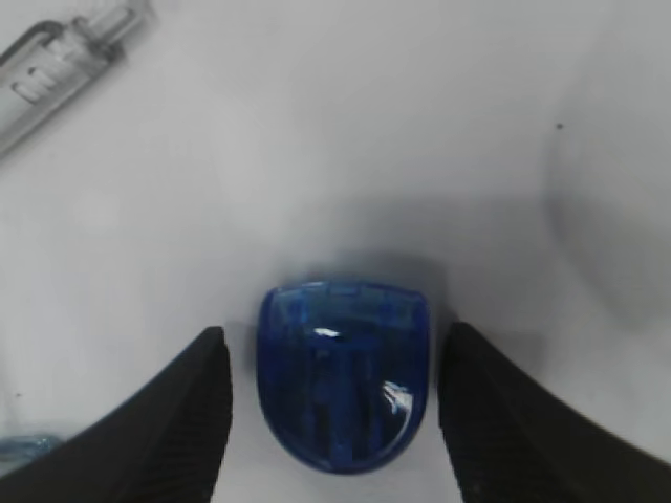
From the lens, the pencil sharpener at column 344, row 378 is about 10.8 cm away.
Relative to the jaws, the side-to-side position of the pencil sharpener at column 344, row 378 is 0.2 cm to the right.
